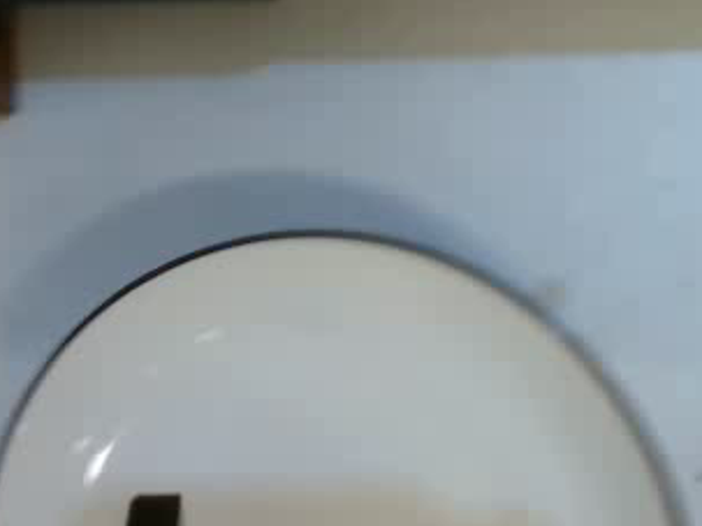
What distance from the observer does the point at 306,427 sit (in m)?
0.39

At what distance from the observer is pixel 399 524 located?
0.38m

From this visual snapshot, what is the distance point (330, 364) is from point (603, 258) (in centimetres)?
7.8

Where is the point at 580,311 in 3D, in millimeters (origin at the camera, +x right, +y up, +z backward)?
(61, -13, -383)

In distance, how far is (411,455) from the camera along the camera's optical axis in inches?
15.09

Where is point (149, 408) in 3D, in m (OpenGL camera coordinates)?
(-0.056, -0.041, -0.389)

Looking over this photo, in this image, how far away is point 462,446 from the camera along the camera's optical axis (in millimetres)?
382

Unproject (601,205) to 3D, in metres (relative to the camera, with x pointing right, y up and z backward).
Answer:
(0.067, 0.015, -0.383)

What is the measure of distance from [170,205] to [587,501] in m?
0.14

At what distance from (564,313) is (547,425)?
3.1cm

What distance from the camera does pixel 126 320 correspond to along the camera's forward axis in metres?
0.38

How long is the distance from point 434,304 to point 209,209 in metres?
0.07

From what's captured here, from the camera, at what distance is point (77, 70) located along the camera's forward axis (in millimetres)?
400

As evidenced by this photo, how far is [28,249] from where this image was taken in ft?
1.31

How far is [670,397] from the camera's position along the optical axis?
379 mm

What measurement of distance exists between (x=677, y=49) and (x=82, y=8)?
0.542ft

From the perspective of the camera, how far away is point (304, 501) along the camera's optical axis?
38.6 centimetres

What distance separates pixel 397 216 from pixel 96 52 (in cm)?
9.9
